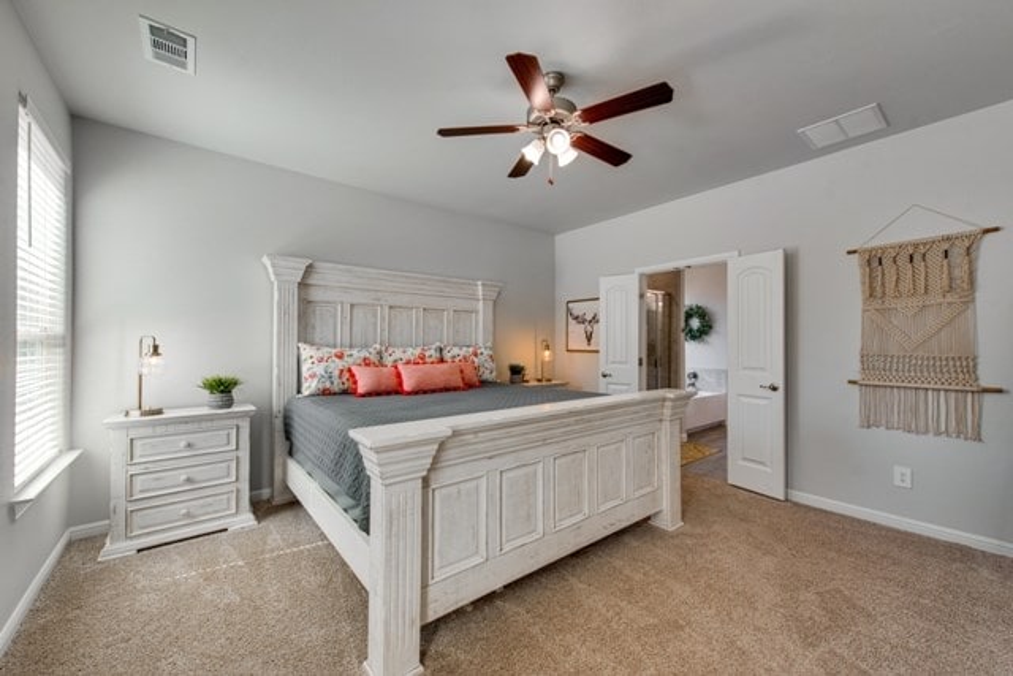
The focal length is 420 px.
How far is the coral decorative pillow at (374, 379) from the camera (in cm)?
317.0
